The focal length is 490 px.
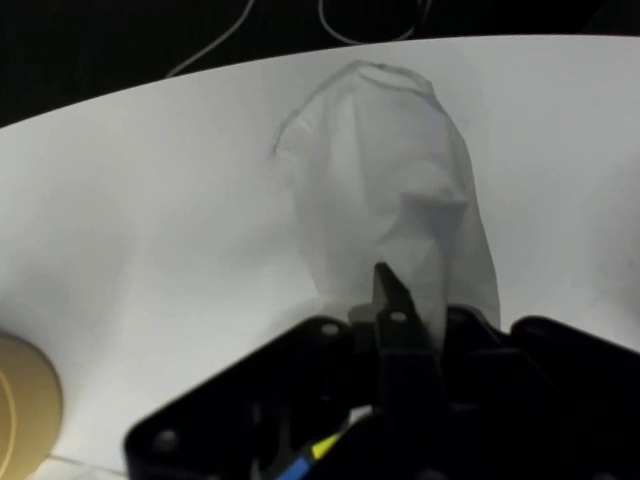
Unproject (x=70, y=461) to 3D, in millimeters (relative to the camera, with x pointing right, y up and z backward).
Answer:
(-155, -137, -299)

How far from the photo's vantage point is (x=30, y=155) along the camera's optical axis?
33.2 cm

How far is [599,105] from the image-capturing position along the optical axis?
314 mm

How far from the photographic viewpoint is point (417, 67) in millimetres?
325

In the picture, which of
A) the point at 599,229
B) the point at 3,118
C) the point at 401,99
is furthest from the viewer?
the point at 3,118

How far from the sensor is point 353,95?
0.523ft

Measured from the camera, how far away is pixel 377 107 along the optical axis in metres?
0.16

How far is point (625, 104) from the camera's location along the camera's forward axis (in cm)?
31.3

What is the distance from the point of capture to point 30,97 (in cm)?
120.7

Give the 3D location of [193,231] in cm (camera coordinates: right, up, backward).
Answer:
(-8.3, 0.6, -31.6)

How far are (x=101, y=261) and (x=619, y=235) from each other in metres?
0.33

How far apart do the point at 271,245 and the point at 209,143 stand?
81mm

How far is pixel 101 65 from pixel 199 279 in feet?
3.60

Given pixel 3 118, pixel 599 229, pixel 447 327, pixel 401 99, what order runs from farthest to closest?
1. pixel 3 118
2. pixel 599 229
3. pixel 401 99
4. pixel 447 327

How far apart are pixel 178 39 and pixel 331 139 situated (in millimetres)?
1176

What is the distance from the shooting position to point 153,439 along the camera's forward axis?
8.4cm

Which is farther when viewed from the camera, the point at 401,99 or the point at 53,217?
the point at 53,217

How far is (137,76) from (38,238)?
985 mm

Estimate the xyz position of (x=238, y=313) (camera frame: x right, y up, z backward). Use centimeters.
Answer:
(-5.2, -4.6, -30.7)

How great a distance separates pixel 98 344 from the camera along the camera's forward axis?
1.017ft

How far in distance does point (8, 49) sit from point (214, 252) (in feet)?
4.16

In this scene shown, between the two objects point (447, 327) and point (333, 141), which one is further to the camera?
point (333, 141)
